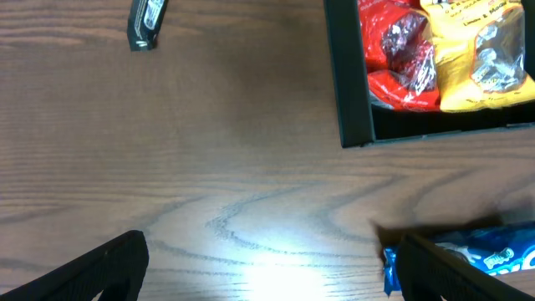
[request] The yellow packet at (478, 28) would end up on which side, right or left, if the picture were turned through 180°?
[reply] Left
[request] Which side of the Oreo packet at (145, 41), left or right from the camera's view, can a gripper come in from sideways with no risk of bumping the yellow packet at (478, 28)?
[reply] Left
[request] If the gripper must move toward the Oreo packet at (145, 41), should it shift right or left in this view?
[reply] Left
